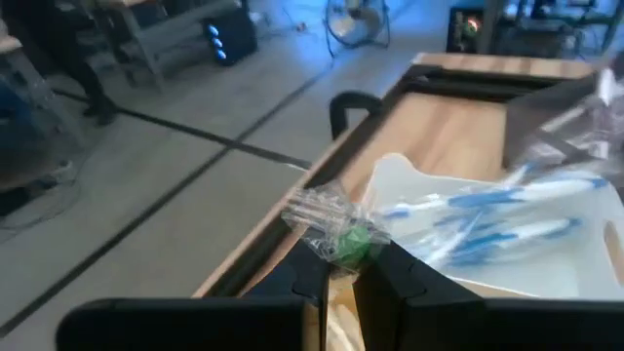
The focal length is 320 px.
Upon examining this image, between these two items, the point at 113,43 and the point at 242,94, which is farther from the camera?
the point at 113,43

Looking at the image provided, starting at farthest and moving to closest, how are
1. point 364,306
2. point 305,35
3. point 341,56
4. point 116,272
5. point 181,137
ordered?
point 305,35 > point 341,56 > point 181,137 > point 116,272 > point 364,306

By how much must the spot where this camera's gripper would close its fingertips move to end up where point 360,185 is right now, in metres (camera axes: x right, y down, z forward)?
(0.052, -0.009, 0.313)

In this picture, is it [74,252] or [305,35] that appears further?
[305,35]

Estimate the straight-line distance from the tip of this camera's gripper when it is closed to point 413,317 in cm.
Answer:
5.6

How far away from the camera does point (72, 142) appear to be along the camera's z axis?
267.4 centimetres

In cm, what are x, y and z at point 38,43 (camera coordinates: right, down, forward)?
(-219.1, -107.5, 248.4)

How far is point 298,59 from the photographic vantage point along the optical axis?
10.797ft

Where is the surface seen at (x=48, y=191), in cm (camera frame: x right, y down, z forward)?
(-186.6, 9.2, 219.0)

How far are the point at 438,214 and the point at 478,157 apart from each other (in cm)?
18.7

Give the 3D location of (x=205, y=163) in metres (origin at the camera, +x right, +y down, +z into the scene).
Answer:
(-0.735, -0.103, 2.131)

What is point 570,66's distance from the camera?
22.23 inches

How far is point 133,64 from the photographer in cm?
336.1

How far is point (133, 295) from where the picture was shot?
1.43 metres

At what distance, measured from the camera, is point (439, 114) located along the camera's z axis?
522 mm

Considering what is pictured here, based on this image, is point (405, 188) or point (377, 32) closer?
point (405, 188)

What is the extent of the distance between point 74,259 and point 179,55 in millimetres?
2640

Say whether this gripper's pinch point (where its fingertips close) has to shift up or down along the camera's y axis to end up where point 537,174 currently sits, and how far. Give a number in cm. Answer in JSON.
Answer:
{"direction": "up", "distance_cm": 2.3}

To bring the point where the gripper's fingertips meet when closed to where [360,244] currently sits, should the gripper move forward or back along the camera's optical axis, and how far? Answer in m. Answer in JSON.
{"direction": "back", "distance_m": 0.023}

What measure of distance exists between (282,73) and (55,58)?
6.289ft

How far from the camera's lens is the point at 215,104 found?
2813 millimetres

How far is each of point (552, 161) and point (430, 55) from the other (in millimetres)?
492

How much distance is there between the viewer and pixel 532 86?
1.712ft

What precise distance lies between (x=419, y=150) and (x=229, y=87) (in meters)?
2.90

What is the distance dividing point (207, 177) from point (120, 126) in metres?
1.41

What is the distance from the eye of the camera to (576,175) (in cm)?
25.8

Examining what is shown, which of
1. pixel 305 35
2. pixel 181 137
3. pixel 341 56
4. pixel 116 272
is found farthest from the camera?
pixel 305 35
